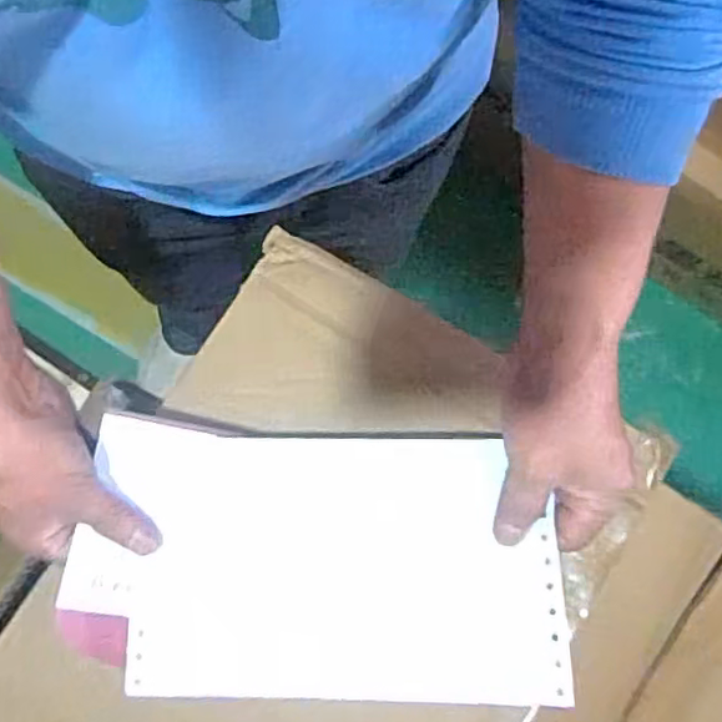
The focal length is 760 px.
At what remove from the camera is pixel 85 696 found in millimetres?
499

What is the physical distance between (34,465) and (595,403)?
28.7cm

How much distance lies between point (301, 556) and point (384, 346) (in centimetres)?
15.1

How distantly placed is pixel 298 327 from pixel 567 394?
0.211m

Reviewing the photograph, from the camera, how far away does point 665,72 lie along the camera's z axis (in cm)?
33.1

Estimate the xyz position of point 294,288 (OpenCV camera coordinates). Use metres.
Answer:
(-0.047, -0.052, 0.530)

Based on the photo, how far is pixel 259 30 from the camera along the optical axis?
251mm

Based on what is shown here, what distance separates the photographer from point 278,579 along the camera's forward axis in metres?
0.459

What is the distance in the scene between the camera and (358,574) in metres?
0.459

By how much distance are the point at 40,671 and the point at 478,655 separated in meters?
0.280

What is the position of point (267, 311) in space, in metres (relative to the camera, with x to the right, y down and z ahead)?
(-0.066, -0.036, 0.527)

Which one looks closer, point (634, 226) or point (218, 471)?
point (634, 226)

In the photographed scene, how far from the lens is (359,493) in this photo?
0.471 meters

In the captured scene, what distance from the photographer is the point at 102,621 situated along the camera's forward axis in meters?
0.430

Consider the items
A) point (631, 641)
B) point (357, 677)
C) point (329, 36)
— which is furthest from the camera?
point (631, 641)

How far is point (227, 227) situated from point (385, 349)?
0.183m

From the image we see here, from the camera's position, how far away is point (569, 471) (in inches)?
15.56

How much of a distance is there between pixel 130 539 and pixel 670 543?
0.341 metres

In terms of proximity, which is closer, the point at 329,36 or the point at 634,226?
the point at 329,36

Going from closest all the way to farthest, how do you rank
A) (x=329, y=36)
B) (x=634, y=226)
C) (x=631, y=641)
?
(x=329, y=36)
(x=634, y=226)
(x=631, y=641)

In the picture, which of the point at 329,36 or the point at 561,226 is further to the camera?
the point at 561,226

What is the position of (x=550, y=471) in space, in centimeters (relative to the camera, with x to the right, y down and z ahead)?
(9.6, 5.6, 39.8)

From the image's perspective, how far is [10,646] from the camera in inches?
19.19
